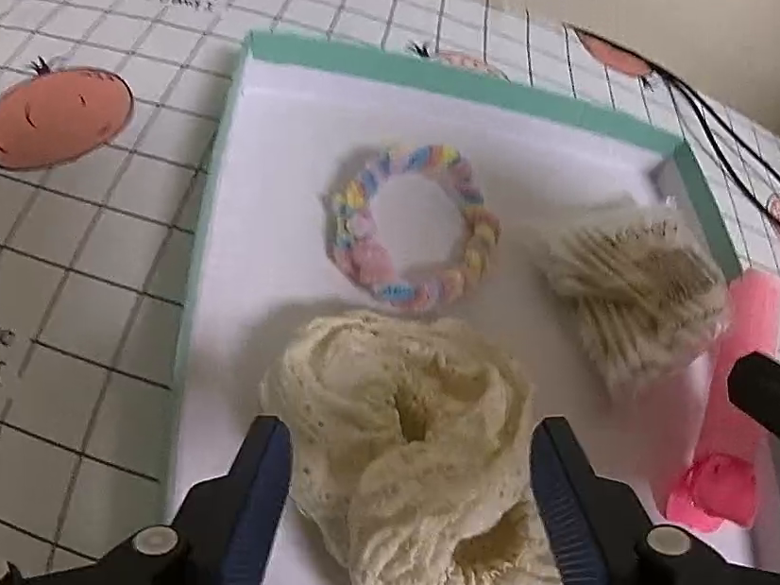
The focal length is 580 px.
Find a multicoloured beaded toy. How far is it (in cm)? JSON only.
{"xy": [359, 253], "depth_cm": 19.8}
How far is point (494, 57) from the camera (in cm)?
31.8
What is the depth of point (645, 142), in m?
0.283
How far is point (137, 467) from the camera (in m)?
0.151
